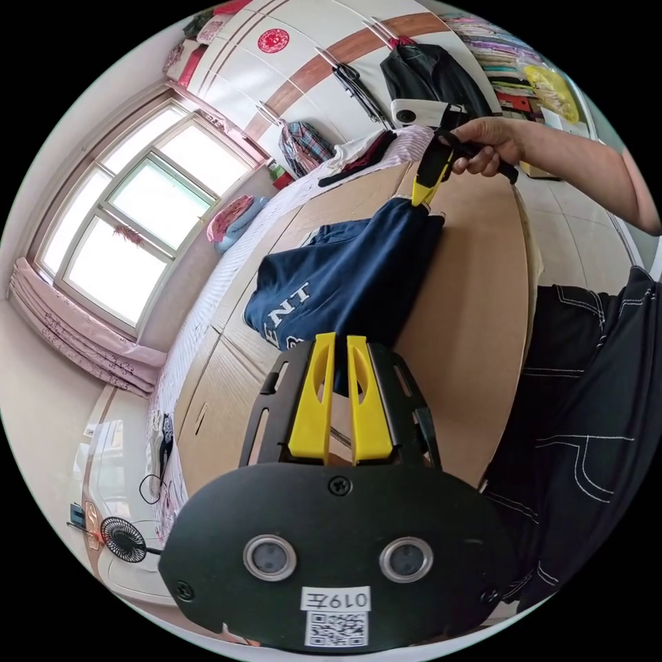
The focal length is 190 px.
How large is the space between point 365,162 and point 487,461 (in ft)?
3.569

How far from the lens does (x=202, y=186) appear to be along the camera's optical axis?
2.178 meters

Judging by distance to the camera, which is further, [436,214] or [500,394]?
[436,214]

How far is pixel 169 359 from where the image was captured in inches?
74.70

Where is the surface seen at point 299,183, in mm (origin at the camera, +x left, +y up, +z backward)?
(341, 1434, -1474)

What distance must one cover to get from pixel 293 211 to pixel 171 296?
2.395m

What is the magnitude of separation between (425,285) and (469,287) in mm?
71

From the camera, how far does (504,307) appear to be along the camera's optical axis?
0.197 m

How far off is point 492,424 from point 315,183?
1.526m

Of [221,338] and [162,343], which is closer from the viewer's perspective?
[221,338]

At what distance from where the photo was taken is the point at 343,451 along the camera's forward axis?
247 millimetres

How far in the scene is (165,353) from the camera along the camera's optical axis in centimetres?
209.4

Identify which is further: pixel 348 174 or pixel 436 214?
pixel 348 174

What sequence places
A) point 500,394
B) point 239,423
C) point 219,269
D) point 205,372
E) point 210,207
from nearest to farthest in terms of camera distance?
point 500,394, point 239,423, point 205,372, point 219,269, point 210,207

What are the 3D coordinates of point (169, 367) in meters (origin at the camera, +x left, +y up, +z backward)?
(1.841, -0.343, -1.665)

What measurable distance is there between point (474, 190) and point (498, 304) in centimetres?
30.8

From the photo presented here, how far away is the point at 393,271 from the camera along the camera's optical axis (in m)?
0.273

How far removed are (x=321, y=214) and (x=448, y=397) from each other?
0.767 metres

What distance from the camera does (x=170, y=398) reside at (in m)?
1.187

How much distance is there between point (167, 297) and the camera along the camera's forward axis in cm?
209.6

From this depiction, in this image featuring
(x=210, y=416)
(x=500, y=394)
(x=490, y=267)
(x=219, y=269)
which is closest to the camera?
(x=500, y=394)

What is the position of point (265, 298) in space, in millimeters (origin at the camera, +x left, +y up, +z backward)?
(168, 90, -443)

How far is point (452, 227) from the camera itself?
0.965 feet
